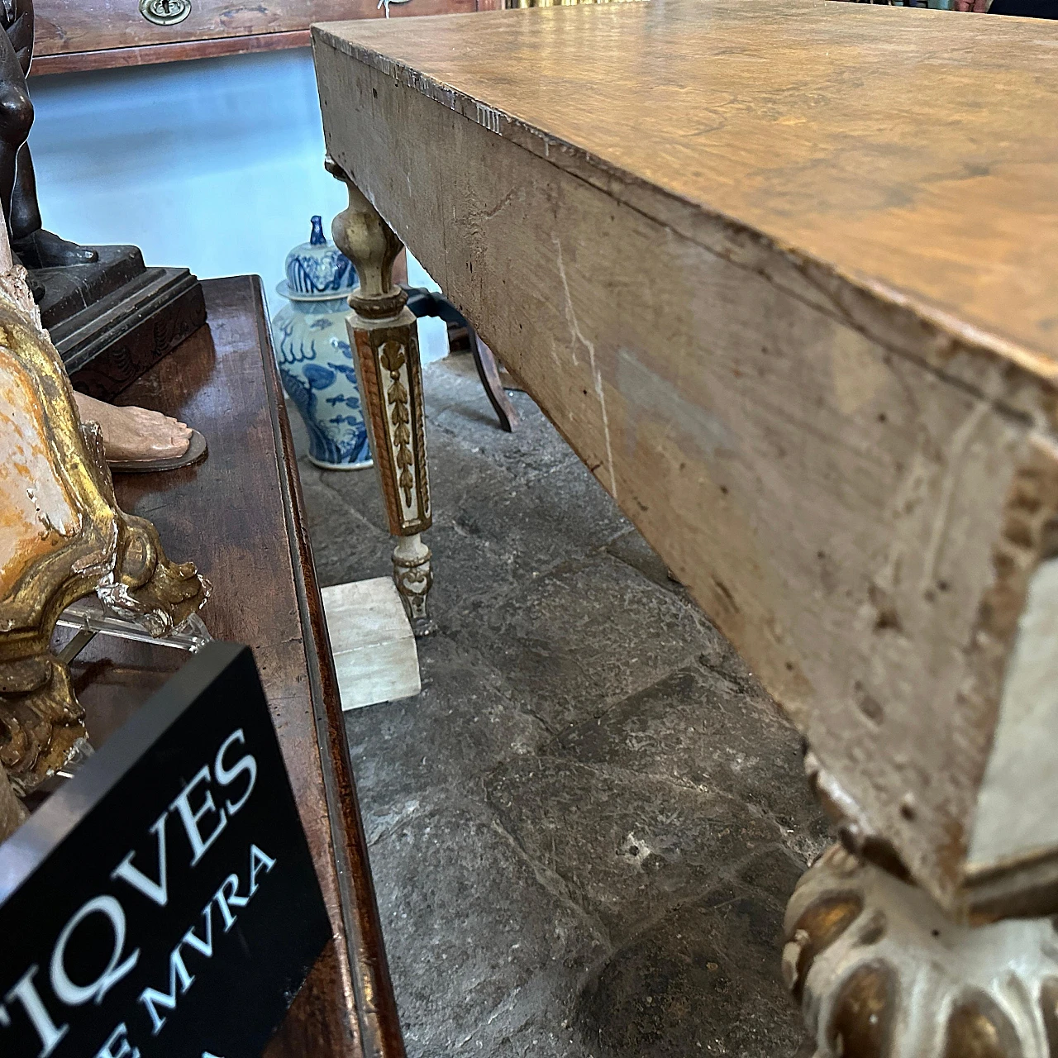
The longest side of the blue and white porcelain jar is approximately 41 cm.
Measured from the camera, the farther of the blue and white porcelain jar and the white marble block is the blue and white porcelain jar.
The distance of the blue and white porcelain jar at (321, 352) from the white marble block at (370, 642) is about 67 cm.
